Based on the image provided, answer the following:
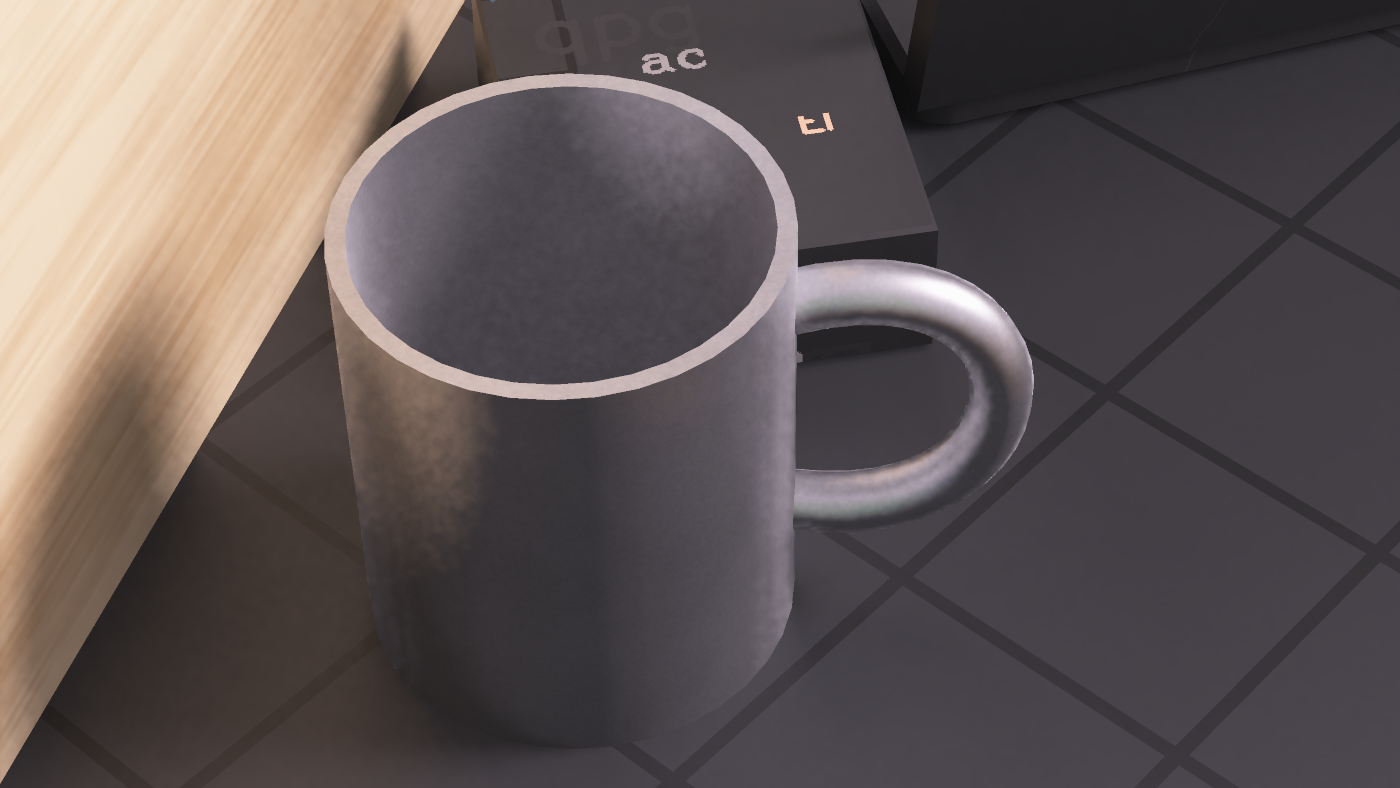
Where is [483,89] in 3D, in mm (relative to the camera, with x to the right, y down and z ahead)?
(-33, -47, 506)

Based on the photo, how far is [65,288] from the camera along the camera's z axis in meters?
0.50

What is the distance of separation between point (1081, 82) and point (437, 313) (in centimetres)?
15.2

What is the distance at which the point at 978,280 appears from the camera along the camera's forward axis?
0.59 meters

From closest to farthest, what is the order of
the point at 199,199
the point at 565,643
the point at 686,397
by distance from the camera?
1. the point at 686,397
2. the point at 565,643
3. the point at 199,199

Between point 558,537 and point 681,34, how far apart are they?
142 millimetres

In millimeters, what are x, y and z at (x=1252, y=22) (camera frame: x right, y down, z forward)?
(104, -70, 618)

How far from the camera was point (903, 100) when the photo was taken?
61.7 cm

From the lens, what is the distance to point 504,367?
1.796ft

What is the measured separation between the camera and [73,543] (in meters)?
0.52

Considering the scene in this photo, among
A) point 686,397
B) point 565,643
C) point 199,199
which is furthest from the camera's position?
point 199,199

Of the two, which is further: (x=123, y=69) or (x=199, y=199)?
(x=199, y=199)

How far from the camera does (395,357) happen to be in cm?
46.7

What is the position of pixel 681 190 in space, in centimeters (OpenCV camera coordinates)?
(-0.3, -3.2, 51.5)

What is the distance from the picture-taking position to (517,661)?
19.84 inches

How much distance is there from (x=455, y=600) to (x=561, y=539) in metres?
0.03

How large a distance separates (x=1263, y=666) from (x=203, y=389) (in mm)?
183

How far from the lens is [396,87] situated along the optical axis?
0.62 meters

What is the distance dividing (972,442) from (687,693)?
0.06 m

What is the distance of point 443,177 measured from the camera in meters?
0.51

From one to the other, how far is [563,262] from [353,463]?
0.168 feet

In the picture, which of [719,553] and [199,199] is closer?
[719,553]
